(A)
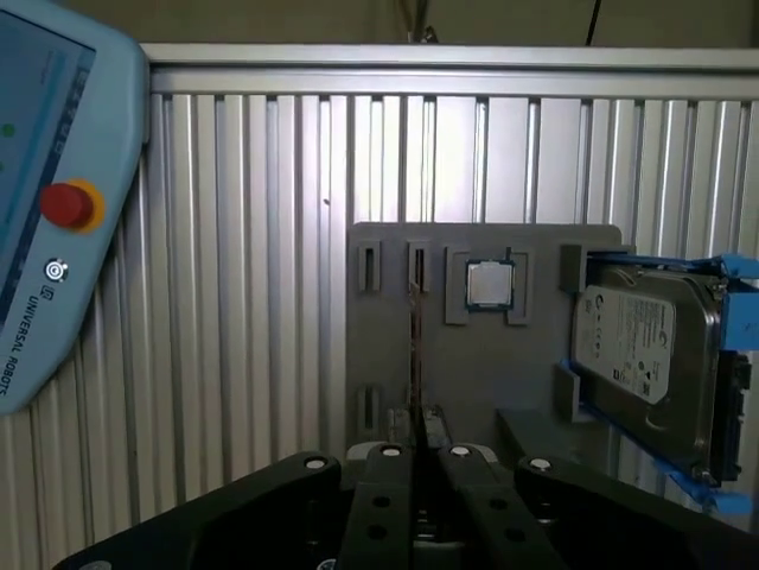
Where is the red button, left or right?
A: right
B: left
B

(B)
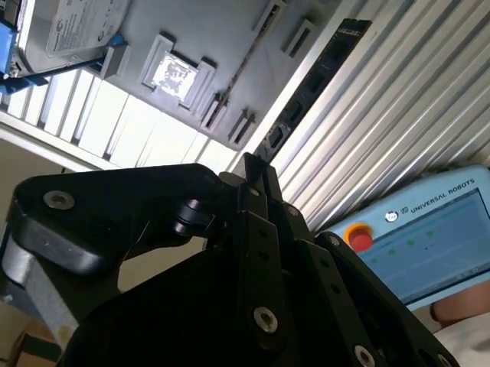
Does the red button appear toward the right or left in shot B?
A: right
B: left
A

